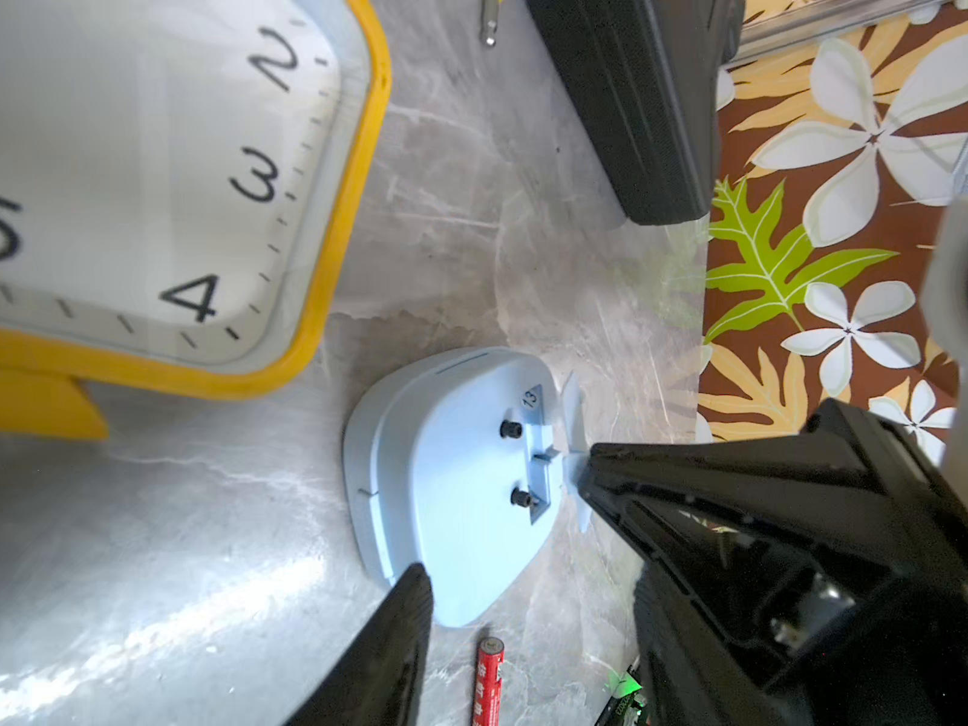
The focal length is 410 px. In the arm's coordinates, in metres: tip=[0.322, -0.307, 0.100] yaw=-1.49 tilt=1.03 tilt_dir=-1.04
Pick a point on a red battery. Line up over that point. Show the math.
Red battery: pixel (489, 679)
Spot straight below the gripper: (349, 509)
Gap right in the image ≈ 0.077 m
Gap up in the image ≈ -0.117 m
Image right, in the arm's axes = (cos(yaw), sin(yaw)) = (cos(-1.49), sin(-1.49)) = (0.081, -0.997)
Image up, in the arm's axes = (-sin(yaw), cos(yaw)) = (0.997, 0.081)
Move = gap right × image right + gap up × image up = 0.077 × (0.081, -0.997) + (-0.117) × (0.997, 0.081) = (-0.110, -0.086) m
Target = tip + move = (0.322, -0.307) + (-0.110, -0.086) = (0.212, -0.393) m
Distance to move = √((-0.110)² + (-0.086)²) = 0.140 m
Lined up already (within 0.02 m)? 0.140 ≥ 0.02, so no
